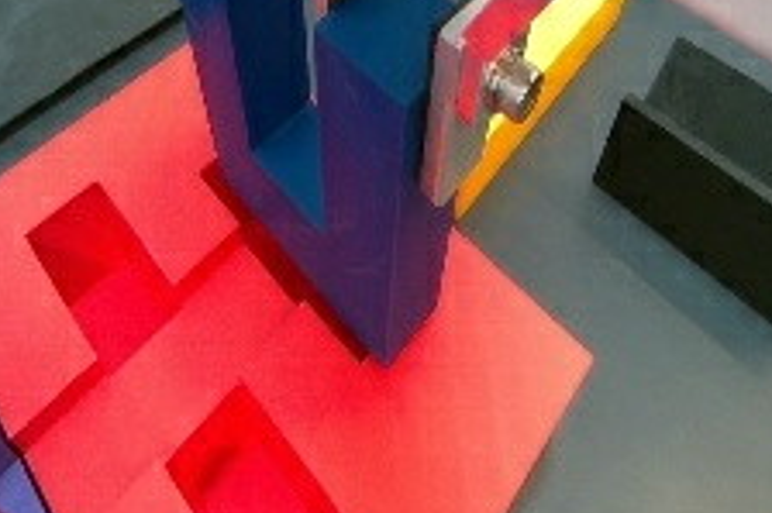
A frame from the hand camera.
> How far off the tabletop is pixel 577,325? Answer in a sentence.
Its height is 0.0 cm.
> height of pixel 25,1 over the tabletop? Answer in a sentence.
It's 4.1 cm up.
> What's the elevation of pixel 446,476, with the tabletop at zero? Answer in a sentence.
It's 5.3 cm up.
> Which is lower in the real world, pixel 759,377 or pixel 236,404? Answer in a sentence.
It's pixel 759,377.
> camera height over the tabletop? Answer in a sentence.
The camera is at 23.5 cm.
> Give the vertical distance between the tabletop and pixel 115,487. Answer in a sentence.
Its height is 4.4 cm.
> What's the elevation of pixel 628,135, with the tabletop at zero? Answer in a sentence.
It's 3.5 cm up.
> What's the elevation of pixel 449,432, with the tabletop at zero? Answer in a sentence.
Its height is 5.3 cm.
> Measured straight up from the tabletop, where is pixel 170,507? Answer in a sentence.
It's 5.3 cm up.
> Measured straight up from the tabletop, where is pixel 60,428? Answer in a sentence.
It's 4.4 cm up.
